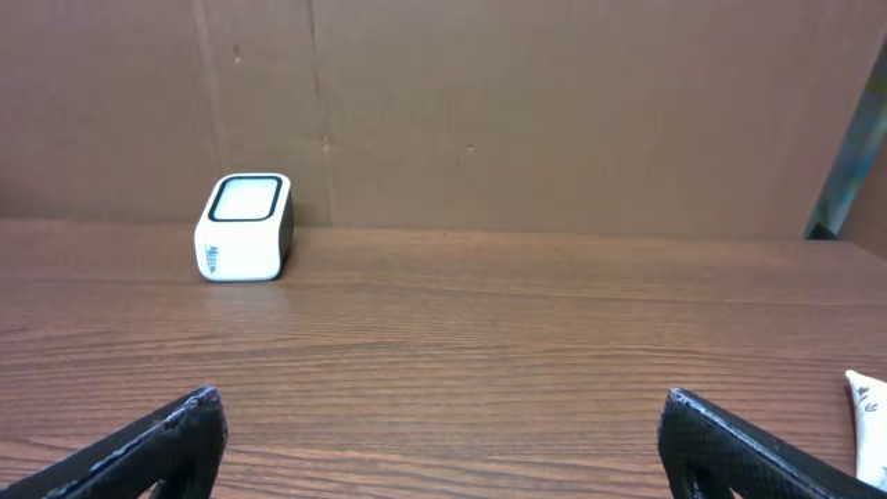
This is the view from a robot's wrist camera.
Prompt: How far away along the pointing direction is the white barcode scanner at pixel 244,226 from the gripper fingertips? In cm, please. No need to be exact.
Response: 38 cm

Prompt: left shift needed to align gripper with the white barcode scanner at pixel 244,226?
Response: yep

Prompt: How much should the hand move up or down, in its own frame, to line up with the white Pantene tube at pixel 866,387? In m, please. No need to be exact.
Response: down by 0.17 m

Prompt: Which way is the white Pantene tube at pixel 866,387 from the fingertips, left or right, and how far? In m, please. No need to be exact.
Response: right by 0.32 m

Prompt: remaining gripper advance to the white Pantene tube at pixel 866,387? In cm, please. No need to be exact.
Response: 19 cm

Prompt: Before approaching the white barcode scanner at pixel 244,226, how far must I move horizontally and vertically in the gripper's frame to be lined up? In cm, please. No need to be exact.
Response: left by 21 cm, down by 11 cm

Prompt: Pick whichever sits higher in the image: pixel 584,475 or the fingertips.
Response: the fingertips

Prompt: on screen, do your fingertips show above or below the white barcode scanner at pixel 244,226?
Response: below

